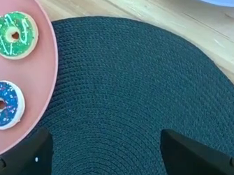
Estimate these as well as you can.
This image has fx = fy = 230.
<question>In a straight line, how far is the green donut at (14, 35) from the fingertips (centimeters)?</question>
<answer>Roughly 16.9 centimeters.</answer>
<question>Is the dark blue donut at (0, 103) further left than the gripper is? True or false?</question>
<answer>True.</answer>
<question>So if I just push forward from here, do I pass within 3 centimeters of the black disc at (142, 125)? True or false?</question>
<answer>False.</answer>
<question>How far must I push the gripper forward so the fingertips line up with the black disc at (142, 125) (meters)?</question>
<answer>Roughly 0.120 meters.</answer>
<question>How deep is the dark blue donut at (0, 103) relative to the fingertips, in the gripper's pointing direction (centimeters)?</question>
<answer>Roughly 12.1 centimeters.</answer>
